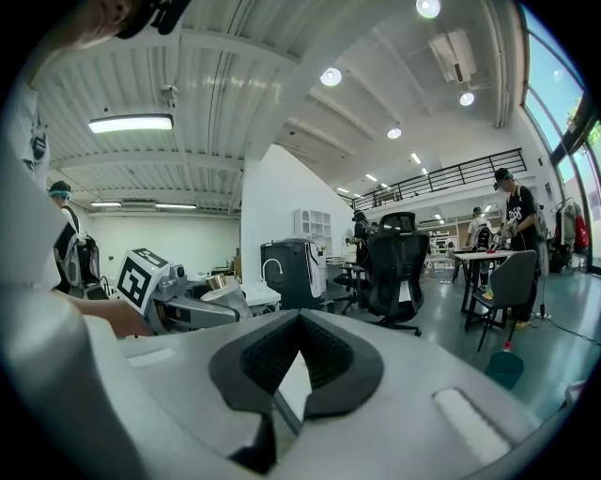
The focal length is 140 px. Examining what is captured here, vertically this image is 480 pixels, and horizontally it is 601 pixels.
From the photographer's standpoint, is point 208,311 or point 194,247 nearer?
point 208,311

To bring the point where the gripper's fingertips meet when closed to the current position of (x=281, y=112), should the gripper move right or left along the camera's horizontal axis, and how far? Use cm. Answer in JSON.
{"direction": "left", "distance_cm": 19.4}

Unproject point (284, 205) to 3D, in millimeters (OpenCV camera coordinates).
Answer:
(-362, -768, 3026)

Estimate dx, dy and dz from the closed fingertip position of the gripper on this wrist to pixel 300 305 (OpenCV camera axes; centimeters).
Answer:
(-0.1, 72.2, 151.0)

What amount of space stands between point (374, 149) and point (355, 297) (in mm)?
6445

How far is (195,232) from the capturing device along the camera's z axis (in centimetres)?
397.2

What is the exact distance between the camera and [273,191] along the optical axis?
9.623ft

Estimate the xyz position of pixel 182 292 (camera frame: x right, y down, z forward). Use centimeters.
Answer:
(-18.7, 8.1, 17.9)

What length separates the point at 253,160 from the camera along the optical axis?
1.96 metres

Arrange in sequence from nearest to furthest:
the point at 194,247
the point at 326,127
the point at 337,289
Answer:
1. the point at 337,289
2. the point at 194,247
3. the point at 326,127

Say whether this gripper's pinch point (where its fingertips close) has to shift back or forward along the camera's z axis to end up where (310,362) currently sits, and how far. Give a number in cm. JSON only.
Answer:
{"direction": "back", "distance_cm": 1.9}

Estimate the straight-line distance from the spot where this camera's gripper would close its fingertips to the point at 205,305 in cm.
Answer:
13.7

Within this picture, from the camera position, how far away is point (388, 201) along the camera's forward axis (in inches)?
214.66

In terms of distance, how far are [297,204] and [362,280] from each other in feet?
7.22

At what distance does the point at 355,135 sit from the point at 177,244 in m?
7.99

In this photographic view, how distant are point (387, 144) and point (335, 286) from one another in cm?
604.6

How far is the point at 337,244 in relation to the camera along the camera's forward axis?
3705 mm

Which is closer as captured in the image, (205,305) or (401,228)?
(205,305)

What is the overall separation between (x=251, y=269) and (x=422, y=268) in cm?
187.9

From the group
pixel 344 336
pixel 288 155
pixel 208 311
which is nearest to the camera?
pixel 344 336

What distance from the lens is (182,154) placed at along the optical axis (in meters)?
1.55

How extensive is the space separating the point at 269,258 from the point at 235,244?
3.29 m

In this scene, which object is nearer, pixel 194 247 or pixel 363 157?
pixel 194 247

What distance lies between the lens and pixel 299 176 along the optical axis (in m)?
3.40

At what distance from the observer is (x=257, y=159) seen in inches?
77.52

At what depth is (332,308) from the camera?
75.94 inches

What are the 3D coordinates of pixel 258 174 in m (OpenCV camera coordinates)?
(-0.643, -1.015, 2.010)
